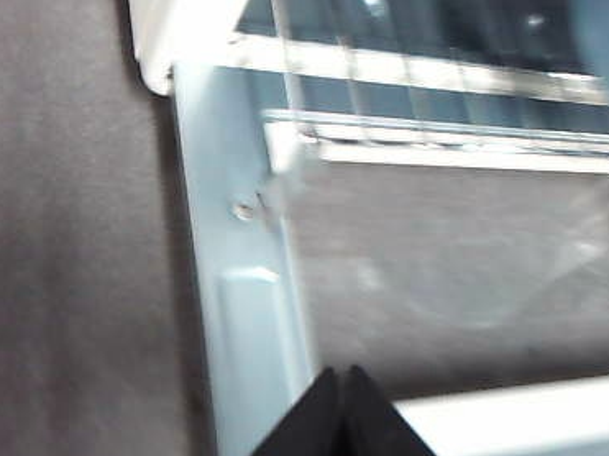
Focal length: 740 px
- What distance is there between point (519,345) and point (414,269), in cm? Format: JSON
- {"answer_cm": 5.6}
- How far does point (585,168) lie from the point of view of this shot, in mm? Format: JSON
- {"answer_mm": 337}
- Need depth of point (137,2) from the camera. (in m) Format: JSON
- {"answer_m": 0.267}
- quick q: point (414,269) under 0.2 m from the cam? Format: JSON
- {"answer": false}
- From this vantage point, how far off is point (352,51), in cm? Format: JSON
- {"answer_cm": 29.6}
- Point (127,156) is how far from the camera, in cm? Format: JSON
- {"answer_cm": 28.2}
